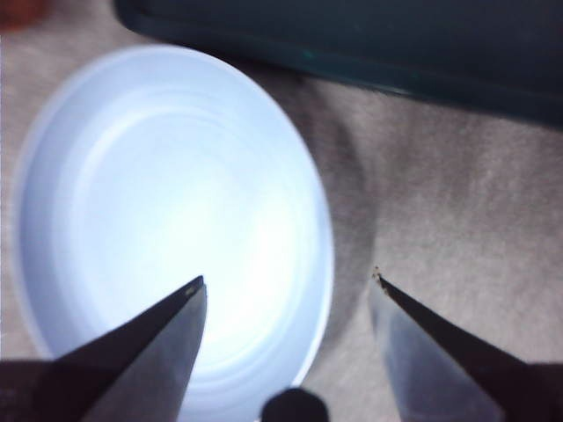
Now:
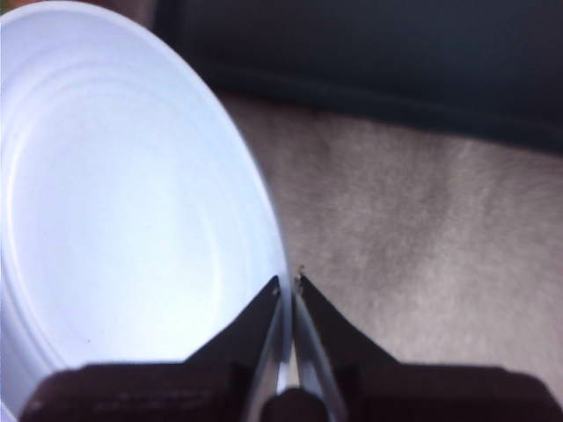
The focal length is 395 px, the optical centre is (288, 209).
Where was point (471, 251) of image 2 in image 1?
[470, 241]
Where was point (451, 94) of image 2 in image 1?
[457, 59]
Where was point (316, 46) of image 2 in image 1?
out of view
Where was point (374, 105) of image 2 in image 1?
[367, 69]
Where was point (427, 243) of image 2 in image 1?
[422, 230]
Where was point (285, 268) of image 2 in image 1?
moved
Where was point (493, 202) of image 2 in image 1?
[498, 186]
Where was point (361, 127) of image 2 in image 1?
[351, 95]
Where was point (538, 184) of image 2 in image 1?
[551, 166]
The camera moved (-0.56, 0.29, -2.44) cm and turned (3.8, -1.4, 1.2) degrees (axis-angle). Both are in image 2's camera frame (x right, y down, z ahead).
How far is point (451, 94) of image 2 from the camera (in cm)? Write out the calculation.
Match in image 1: (457, 59)
Lens distortion: small
Without the rotation = (457, 59) rotated by (-3.8, 1.4, -1.2) degrees = (462, 83)
Parallax in x = 462 - 451 = 11 px
Pixels from centre = 462 - 288 = 174 px
Depth = (focal length * move right - pixels from centre * move ahead) / parallax = (395 * (-0.56) - 174 * (-2.44)) / 11 = (-221.2 - (-424.56)) / 11 = 203.36 / 11 = 18.5 cm
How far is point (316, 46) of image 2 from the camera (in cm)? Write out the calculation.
Match in image 1: out of view, so can't triangulate
Depth: about 21.1 cm
